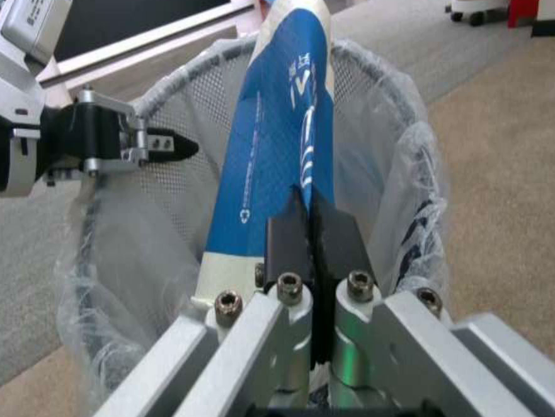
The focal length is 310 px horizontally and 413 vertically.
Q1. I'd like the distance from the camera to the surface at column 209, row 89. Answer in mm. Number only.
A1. 274

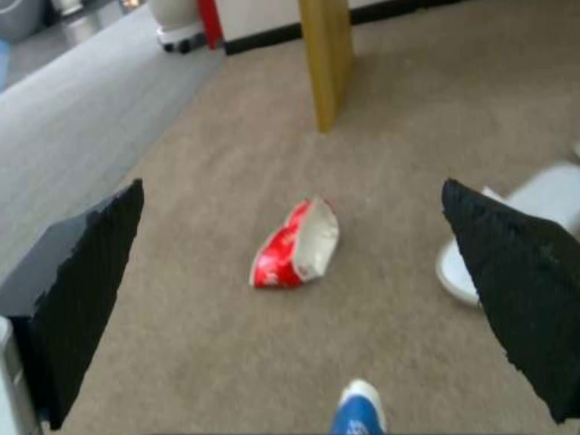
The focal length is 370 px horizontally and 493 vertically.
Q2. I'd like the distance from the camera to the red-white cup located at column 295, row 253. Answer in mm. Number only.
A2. 613

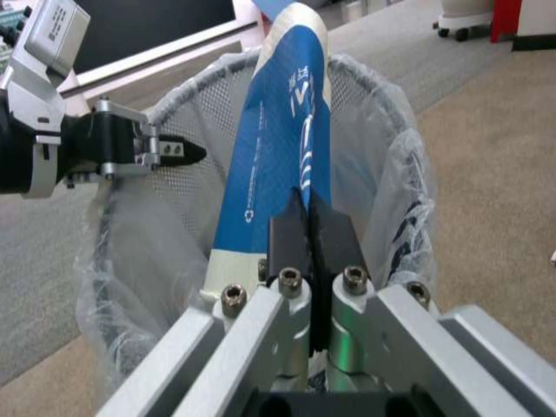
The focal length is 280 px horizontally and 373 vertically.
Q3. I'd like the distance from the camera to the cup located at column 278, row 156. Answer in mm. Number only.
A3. 156

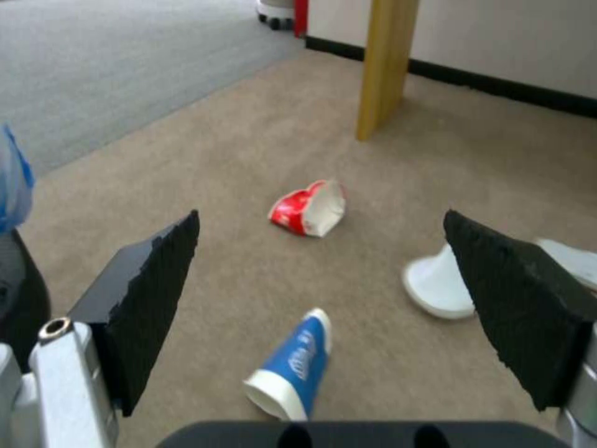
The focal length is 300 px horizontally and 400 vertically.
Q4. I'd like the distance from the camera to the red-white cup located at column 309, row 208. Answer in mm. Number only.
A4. 644

